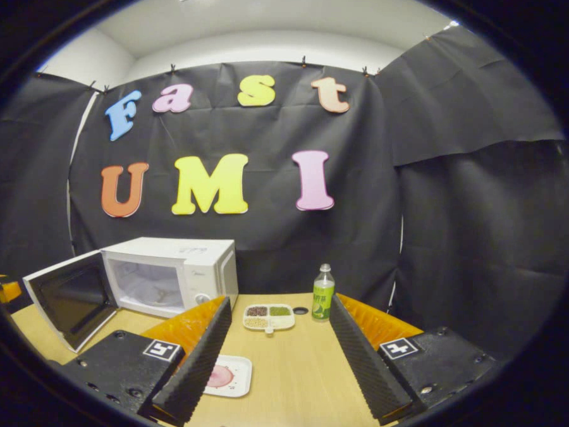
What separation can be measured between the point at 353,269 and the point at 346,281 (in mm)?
68

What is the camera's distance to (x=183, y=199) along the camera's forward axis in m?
0.821

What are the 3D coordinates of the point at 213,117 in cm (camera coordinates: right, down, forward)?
(-33.0, -51.8, 81.8)

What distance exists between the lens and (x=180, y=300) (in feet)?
1.818

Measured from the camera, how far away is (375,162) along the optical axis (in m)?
0.847

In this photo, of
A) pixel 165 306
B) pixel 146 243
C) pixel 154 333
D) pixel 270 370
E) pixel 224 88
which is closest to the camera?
pixel 154 333

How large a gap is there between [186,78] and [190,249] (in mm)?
1057

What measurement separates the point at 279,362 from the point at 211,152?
0.906 metres

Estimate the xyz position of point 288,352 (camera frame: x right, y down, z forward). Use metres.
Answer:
(0.016, 0.390, 0.392)

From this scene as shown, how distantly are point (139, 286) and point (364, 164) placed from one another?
1105 mm

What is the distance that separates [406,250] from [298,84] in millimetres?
1073

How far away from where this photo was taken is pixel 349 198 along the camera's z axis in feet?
2.806

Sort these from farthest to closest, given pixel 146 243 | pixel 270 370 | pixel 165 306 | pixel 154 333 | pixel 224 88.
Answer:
pixel 224 88 > pixel 146 243 > pixel 165 306 > pixel 270 370 > pixel 154 333

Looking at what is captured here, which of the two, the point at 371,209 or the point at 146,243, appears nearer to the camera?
the point at 146,243

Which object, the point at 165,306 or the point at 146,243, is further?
the point at 146,243

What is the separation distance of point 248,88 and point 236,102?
0.389 feet

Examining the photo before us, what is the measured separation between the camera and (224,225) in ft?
2.732

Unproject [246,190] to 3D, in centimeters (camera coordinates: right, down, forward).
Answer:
(-15.8, -10.9, 83.6)

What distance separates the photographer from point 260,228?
820 mm

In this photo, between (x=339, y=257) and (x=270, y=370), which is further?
(x=339, y=257)

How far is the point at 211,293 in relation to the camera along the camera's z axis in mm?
449

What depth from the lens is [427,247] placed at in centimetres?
64.1

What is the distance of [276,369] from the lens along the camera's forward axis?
0.322 m
